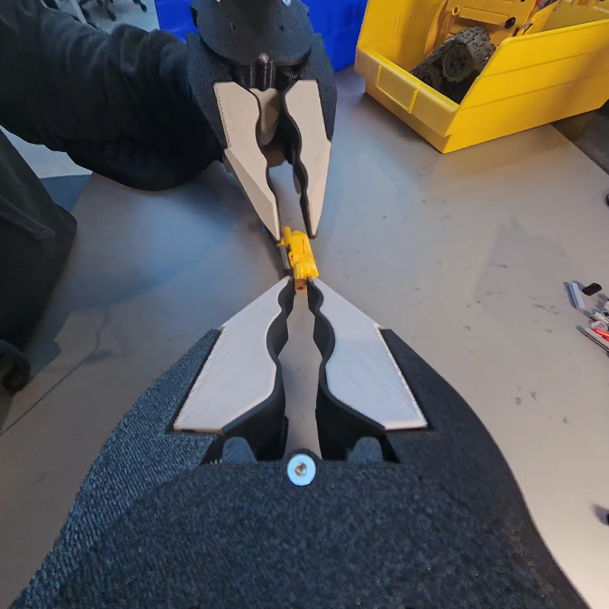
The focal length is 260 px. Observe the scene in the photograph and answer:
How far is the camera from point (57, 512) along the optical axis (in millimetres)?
140

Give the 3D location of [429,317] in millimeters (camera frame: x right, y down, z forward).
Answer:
(97, 10, 198)

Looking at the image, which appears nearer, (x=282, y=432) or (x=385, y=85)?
(x=282, y=432)

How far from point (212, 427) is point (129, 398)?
14.6 centimetres

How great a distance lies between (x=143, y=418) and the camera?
6.5 cm

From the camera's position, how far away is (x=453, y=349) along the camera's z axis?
0.185 metres

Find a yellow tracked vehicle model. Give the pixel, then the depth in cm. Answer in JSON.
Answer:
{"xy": [461, 56], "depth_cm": 29.4}

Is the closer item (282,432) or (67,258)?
(282,432)

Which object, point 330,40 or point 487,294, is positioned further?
point 330,40

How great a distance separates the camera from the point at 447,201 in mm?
264

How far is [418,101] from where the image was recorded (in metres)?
0.289

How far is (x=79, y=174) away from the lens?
303 mm

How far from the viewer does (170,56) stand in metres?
0.229

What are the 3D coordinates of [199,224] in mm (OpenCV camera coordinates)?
(-104, -79, 253)

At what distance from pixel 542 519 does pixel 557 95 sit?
0.422 metres

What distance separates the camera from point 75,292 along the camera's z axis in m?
0.213

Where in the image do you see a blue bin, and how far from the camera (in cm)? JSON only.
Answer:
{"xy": [332, 29], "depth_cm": 36.8}

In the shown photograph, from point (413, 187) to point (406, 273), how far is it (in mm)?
120

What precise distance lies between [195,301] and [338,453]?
15.2 cm
